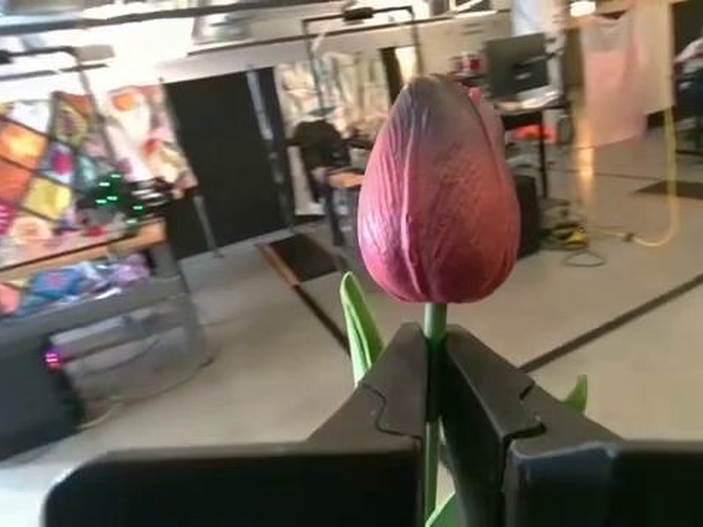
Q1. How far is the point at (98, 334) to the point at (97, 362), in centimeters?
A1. around 34.1 centimeters

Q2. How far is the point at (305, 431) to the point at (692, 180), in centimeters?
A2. around 417.5 centimeters

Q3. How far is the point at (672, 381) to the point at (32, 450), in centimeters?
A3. around 304.5 centimeters

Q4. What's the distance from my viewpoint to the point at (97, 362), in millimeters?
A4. around 3307 millimeters

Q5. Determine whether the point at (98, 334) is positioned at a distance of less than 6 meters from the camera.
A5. yes

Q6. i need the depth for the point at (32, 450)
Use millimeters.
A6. around 2518 millimeters

